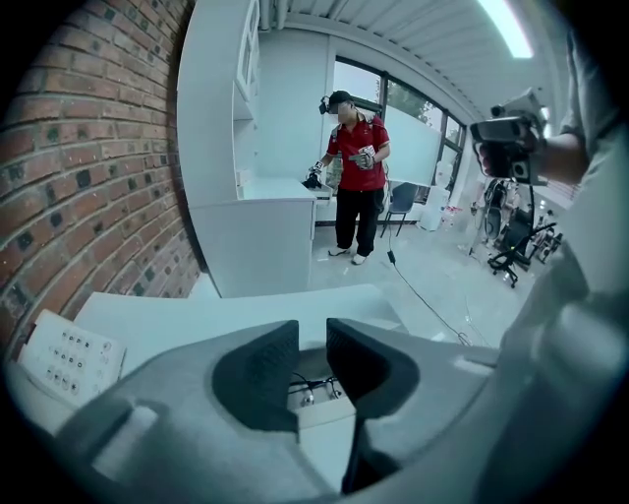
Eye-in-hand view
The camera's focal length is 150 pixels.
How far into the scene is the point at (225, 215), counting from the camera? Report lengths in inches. The point at (225, 215) appears at a camera distance of 24.3 inches.
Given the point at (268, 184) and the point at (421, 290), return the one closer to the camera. Measured from the camera, the closer of the point at (268, 184) and the point at (421, 290) is the point at (268, 184).
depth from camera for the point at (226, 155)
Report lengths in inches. Seen from the camera, the point at (226, 155) lies at a depth of 19.1 inches.
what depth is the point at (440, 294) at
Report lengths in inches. Measured from the camera, the point at (440, 294) is 45.9 inches away.
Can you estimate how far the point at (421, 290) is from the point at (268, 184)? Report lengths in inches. The vector from the point at (268, 184) to the point at (421, 290) has a length of 62.7 inches.
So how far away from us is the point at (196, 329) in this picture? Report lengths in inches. From the lens, the point at (196, 329) is about 5.8 inches away.
